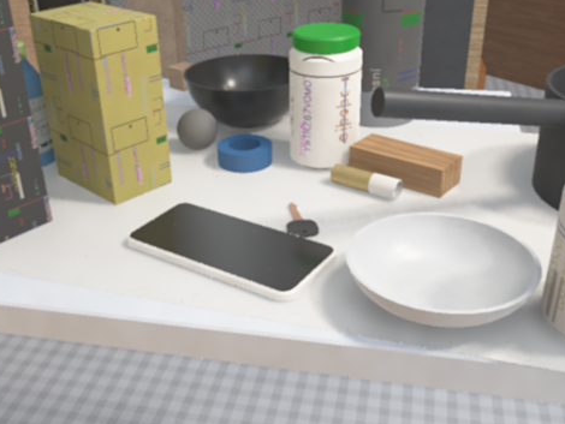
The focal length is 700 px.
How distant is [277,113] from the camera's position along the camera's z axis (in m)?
0.758

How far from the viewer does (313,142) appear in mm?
662

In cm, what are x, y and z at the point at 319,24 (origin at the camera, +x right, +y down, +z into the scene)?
(3.4, -17.7, 66.3)

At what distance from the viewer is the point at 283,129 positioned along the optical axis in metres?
0.779

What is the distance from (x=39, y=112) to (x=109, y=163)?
13.1 centimetres

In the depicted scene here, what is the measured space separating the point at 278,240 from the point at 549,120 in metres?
0.231

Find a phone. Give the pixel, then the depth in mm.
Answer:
(235,250), 534 mm

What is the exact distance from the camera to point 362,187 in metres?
0.630

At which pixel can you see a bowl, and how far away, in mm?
(242, 77), 848 mm

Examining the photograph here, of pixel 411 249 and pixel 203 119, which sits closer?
pixel 411 249

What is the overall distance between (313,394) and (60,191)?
1.174m

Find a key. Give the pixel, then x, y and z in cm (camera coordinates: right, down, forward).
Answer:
(301, 225), at (1.5, 1.1, 57.8)

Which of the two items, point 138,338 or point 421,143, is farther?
point 421,143

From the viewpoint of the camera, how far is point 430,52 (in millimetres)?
2038

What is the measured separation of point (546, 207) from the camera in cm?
60.6

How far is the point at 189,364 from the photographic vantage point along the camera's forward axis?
178.9 cm

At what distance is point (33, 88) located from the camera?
2.181 ft

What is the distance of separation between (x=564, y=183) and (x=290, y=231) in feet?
0.755

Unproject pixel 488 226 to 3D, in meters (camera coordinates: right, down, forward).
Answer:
(0.150, 0.011, 0.515)
